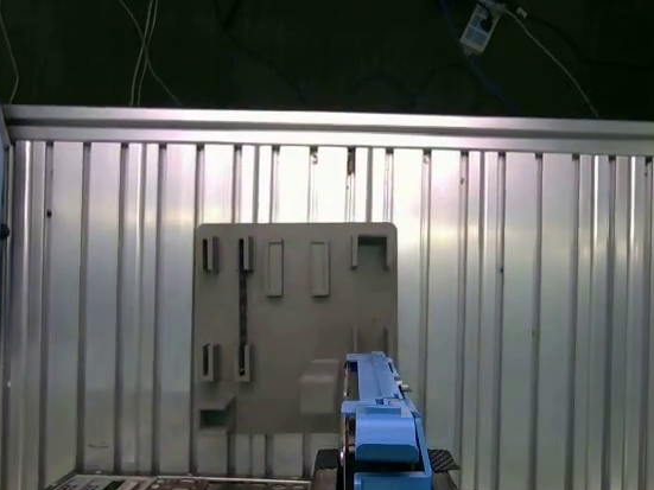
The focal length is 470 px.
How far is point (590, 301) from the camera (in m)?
0.502
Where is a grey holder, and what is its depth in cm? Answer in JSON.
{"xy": [293, 297], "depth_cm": 48.7}
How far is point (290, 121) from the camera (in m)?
0.497
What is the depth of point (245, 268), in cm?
46.6
